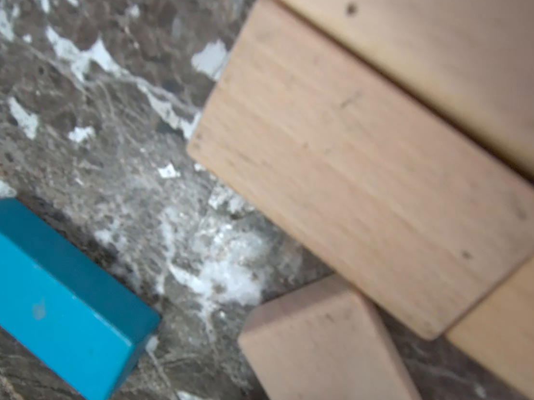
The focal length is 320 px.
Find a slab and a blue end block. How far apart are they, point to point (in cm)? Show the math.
Slab: pixel (314, 340), depth ≈ 6.9 cm
Blue end block: pixel (57, 302), depth ≈ 9.0 cm
Gap across the image ≈ 6.6 cm
Depth gap = 9.0 − 6.9 = 2.1 cm
Straight-line distance = √(gap across the image² + depth gap²) = √(6.6² + 2.1²) = 6.9 cm
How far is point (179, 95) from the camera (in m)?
0.078
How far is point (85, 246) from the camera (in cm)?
10.1
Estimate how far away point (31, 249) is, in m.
0.091
